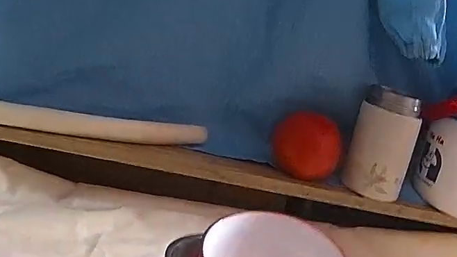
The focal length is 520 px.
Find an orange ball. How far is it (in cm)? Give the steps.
Position in the image: (308, 146)
Endpoints: (308, 112), (308, 180)
Size in pixels = 180 - 112 = 68 px
Physical size ≈ 6.7 cm
Distance from the camera = focal length × physical size / size in pixels = 520 × 6.7 / 68 = 51.2 cm
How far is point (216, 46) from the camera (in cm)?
51.2
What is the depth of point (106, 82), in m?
0.513
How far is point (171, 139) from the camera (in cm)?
50.9
